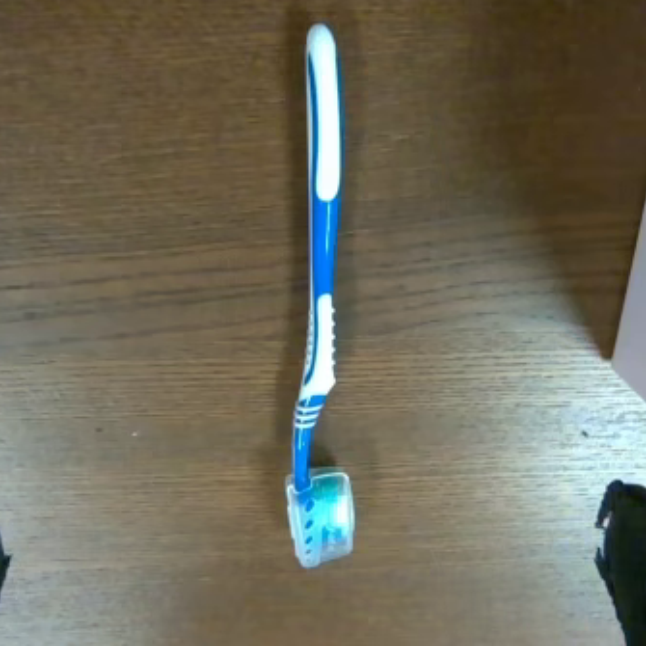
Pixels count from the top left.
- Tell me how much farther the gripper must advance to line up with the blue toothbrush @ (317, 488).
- 10.7 centimetres
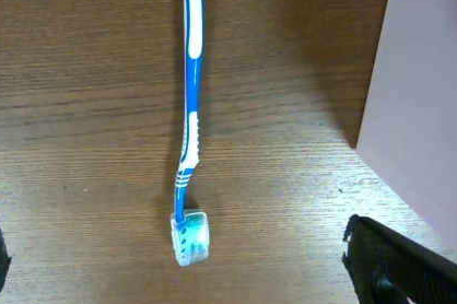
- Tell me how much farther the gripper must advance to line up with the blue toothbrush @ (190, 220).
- 10.7 centimetres
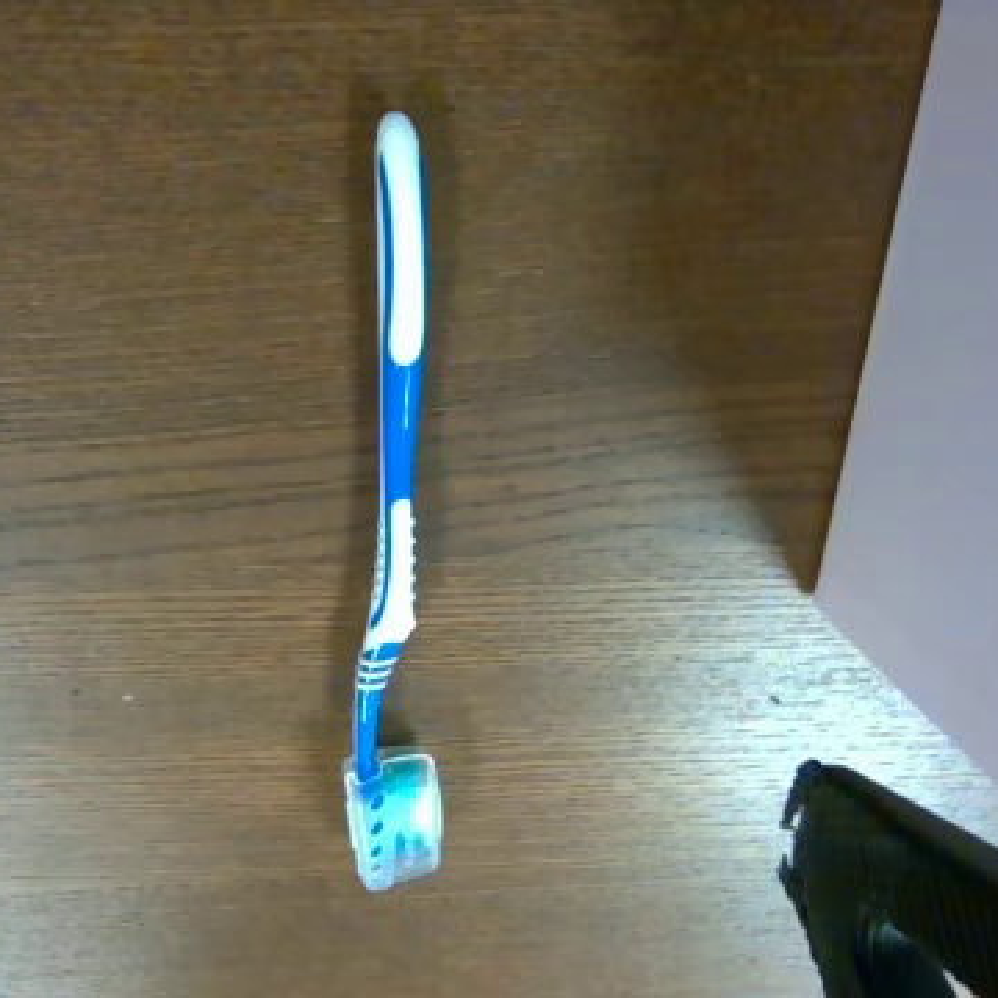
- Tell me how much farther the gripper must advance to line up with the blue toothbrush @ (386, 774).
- 10.7 centimetres
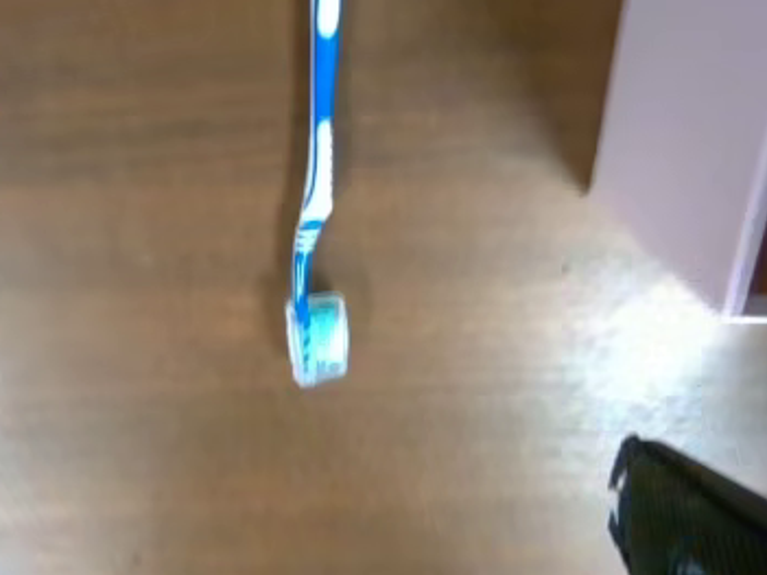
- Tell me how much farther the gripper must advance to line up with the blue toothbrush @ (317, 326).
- 17.1 centimetres
